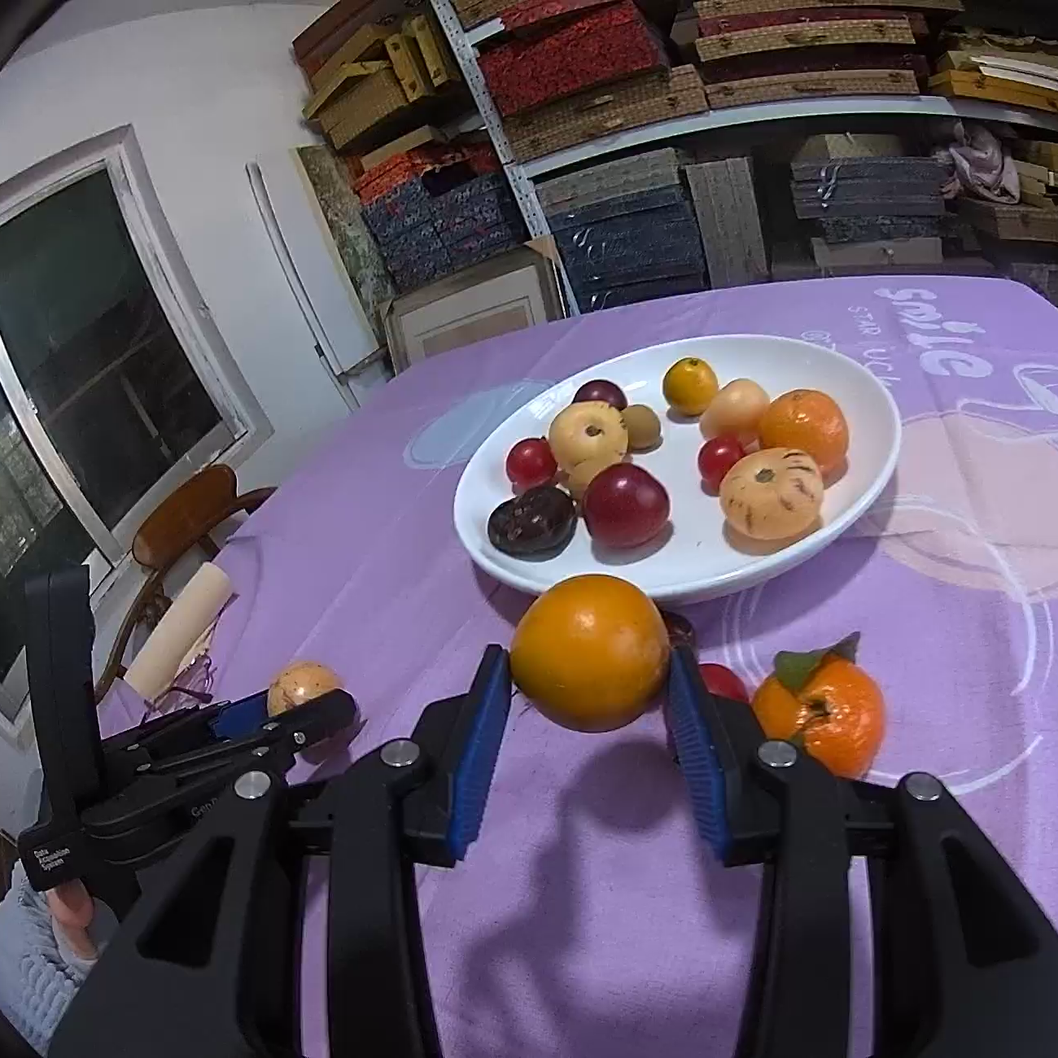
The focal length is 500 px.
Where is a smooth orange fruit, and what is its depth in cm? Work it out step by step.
Pixel: (591, 652)
Endpoints: (537, 709), (648, 598)
Size in pixels = sqrt((648 - 537)**2 + (709 - 598)**2) = 157 px
Real size ~ 3.7 cm
Depth = focal length * real size / size in pixels = 500 * 3.7 / 157 = 11.8 cm
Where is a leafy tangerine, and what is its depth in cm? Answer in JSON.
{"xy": [827, 721], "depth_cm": 12.2}
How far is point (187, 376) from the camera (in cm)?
106.1
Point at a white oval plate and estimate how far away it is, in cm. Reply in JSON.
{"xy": [863, 489], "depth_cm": 19.7}
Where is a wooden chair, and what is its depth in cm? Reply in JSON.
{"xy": [188, 522], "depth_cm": 84.5}
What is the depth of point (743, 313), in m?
0.487
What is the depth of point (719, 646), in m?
0.197
